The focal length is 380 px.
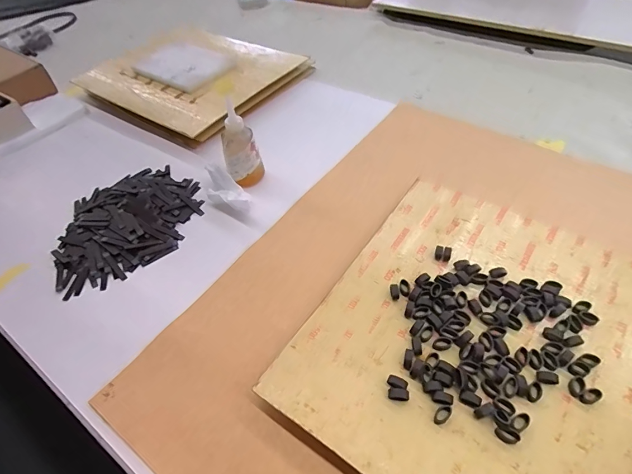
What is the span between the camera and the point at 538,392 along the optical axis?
413 mm

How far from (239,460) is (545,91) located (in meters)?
0.919

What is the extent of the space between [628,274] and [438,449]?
0.361 meters

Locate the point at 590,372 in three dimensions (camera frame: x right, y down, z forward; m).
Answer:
(0.313, 0.154, 0.432)

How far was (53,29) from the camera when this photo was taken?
1090 millimetres

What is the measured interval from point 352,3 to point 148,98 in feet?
2.525

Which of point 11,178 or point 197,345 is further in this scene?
point 11,178

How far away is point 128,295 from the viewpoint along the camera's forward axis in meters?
0.599

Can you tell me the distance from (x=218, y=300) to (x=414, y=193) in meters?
0.358

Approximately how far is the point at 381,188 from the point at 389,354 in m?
0.296

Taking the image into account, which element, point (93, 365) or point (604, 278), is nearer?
point (604, 278)

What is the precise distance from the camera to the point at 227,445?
41.5cm

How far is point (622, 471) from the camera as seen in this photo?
36.9cm

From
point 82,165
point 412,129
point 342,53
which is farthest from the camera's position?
point 342,53

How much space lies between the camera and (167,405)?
1.456 ft

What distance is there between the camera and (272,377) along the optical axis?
439mm

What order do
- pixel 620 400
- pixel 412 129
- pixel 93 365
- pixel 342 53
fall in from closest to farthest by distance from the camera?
pixel 620 400 < pixel 93 365 < pixel 412 129 < pixel 342 53

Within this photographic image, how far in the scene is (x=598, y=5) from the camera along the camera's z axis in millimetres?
1117

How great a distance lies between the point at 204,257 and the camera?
64.8 centimetres

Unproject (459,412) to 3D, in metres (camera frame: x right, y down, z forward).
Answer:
(0.153, 0.187, 0.406)

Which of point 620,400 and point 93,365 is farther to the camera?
point 93,365

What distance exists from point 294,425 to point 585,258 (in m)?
0.453

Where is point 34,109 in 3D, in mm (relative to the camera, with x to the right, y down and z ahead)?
(-625, -284, 844)
